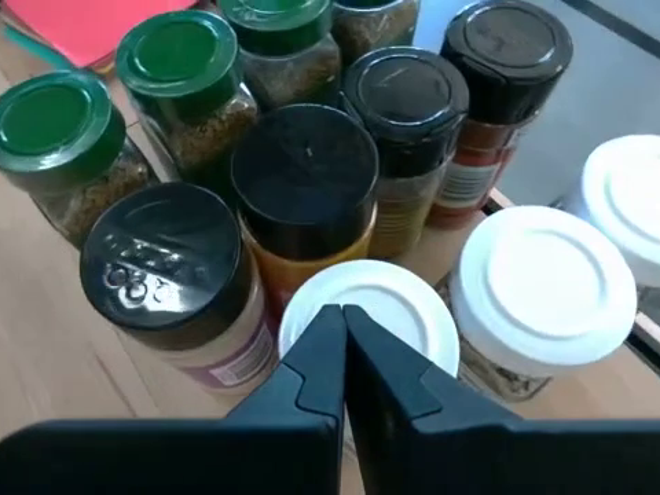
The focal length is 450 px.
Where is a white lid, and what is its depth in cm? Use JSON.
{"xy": [542, 288], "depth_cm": 11.4}
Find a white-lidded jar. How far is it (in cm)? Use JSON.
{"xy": [652, 194], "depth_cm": 12.5}
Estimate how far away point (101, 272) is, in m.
0.117
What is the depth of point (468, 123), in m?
0.168
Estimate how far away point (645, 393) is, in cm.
20.3
